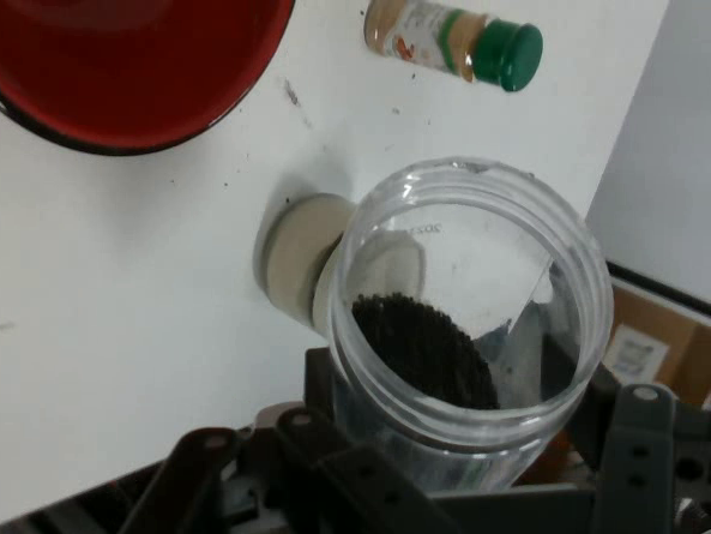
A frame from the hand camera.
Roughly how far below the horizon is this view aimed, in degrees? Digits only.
32
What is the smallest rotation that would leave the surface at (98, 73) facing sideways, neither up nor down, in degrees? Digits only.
25
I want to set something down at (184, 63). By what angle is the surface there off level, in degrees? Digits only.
65
